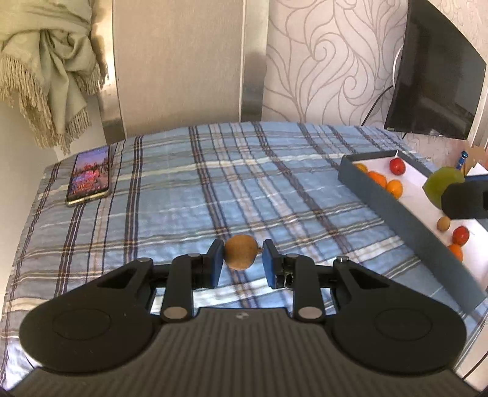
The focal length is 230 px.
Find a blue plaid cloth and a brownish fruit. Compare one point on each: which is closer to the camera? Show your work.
Blue plaid cloth: at (185, 188), depth ≈ 31.2 cm
Brownish fruit: at (241, 248), depth ≈ 13.8 cm
Comparison: 13.8 < 31.2
Closer to the camera: brownish fruit
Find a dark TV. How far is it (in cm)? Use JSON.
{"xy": [427, 108], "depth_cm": 63.1}
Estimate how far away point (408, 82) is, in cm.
54.4
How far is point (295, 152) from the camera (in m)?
0.413
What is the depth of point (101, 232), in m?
0.235
